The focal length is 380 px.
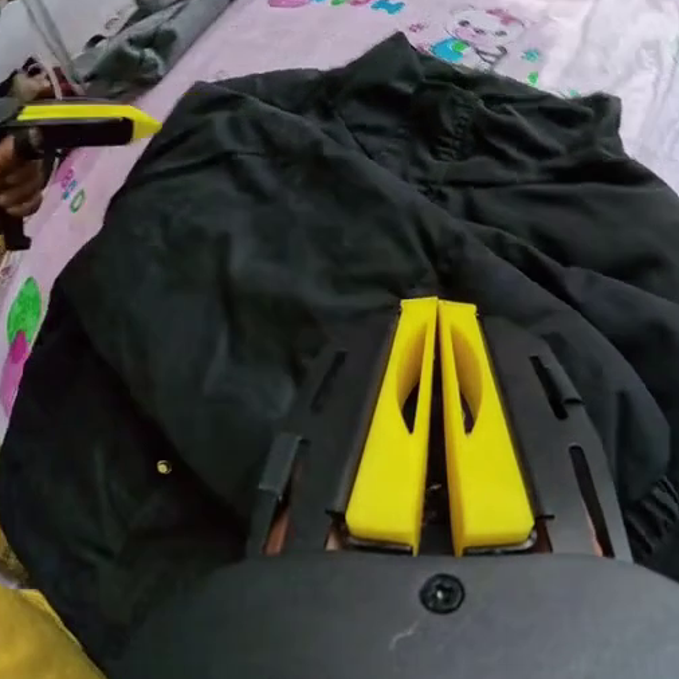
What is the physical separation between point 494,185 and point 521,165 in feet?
0.09

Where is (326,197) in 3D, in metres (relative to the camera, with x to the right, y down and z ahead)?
(-0.011, -0.094, 0.241)

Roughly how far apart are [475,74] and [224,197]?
0.27 metres

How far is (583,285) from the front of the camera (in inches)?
7.02

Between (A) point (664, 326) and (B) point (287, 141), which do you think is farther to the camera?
(B) point (287, 141)

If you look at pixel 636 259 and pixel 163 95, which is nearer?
pixel 636 259

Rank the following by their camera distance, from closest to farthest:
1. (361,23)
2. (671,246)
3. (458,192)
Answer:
(671,246), (458,192), (361,23)

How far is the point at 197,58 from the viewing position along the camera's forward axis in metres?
0.55

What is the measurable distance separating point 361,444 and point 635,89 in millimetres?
438

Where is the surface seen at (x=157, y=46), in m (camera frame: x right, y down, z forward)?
(-0.371, -0.516, 0.535)

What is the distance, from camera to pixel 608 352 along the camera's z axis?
0.472 feet

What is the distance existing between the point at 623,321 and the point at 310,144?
0.25 metres

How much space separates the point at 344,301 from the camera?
0.710ft

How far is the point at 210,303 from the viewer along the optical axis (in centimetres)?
25.0

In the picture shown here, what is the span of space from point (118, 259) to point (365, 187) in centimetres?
22.6

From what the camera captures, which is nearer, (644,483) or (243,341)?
(644,483)

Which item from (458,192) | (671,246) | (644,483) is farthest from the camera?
(458,192)

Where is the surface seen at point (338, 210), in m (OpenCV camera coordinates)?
(-0.002, -0.083, 0.235)

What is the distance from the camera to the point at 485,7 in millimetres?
342

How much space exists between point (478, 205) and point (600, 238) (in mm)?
92

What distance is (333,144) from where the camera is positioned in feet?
0.84

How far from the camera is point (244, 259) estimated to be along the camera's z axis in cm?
24.9

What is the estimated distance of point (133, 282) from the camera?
0.29 metres
